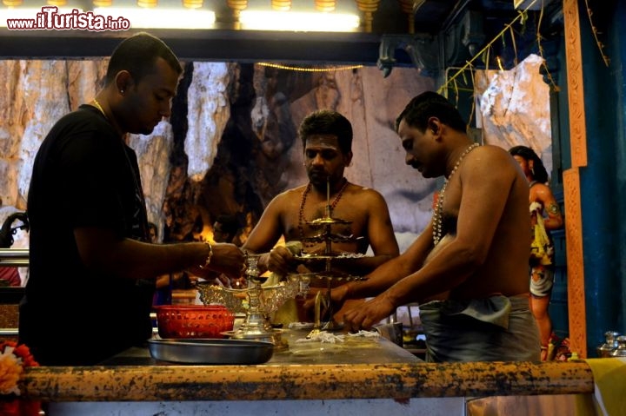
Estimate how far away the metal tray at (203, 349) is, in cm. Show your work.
Edge pixels: (149, 351), (273, 351)
Physical size ≈ 30.2 cm
Size in pixels = 273 - 149 = 124 px
Focal length ≈ 660 px
Distance = focal length × physical size / size in pixels = 660 × 30.2 / 124 = 160.7 cm
